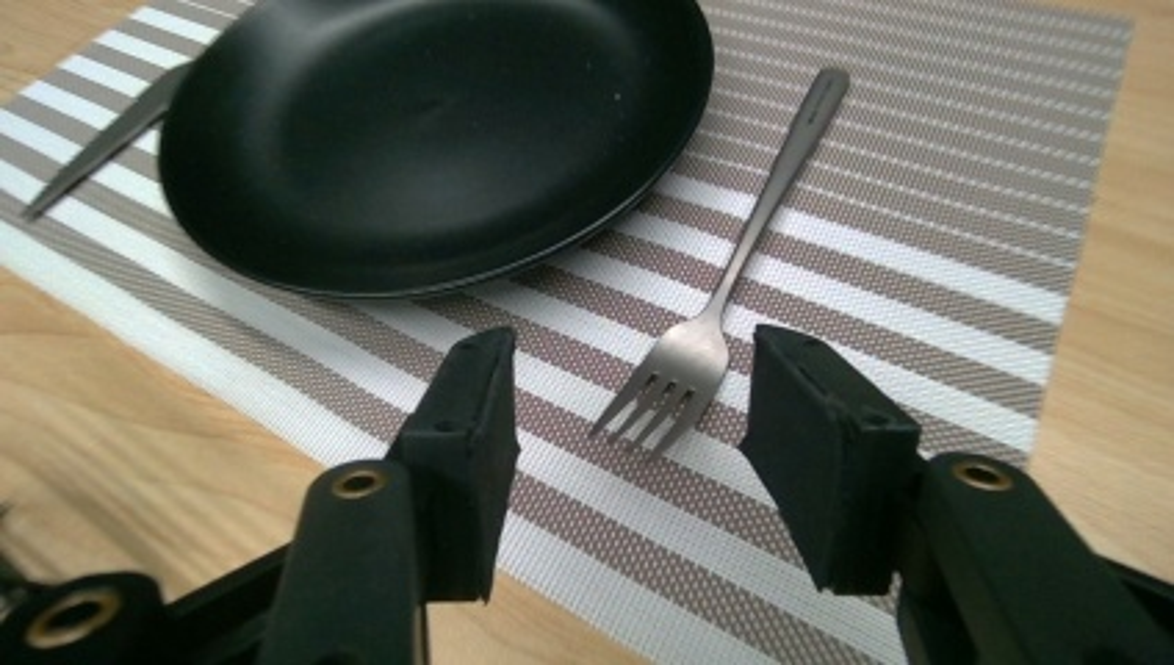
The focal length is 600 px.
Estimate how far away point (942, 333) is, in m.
0.18
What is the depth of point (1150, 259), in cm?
18.7
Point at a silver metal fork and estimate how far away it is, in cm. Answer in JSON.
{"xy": [721, 297], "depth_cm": 19.3}
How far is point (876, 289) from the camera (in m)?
0.19
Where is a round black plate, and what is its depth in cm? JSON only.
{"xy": [416, 131], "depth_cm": 24.0}
